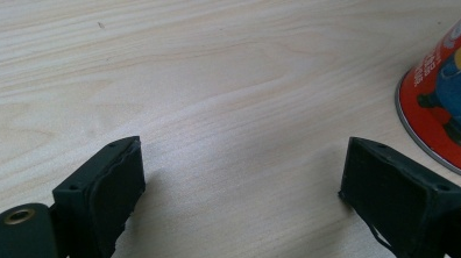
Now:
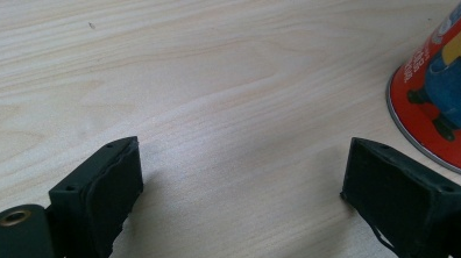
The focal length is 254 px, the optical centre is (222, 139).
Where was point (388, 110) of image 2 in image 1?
[397, 114]
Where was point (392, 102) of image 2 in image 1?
[402, 106]
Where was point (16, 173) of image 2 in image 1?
[26, 171]
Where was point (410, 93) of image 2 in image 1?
[420, 97]
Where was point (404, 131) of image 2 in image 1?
[413, 135]
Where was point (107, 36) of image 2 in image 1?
[116, 36]
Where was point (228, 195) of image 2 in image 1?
[236, 197]
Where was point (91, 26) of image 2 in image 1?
[100, 25]
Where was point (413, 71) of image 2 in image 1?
[424, 75]
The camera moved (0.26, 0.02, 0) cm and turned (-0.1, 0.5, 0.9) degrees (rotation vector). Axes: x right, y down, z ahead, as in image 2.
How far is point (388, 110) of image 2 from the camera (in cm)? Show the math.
Match in image 1: (397, 114)
Lens distortion: small
Corrected for the turn = (397, 114) rotated by (0.1, -0.5, -0.9) degrees = (393, 111)
Disparity in x = 393 - 388 = 5 px, too small to triangulate
Estimated depth ≈ 12.1 cm
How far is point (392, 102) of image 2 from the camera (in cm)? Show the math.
Match in image 1: (402, 106)
Lens distortion: small
Corrected for the turn = (402, 106) rotated by (0.1, -0.5, -0.9) degrees = (398, 103)
Disparity in x = 398 - 392 = 6 px, too small to triangulate
Estimated depth ≈ 12.0 cm
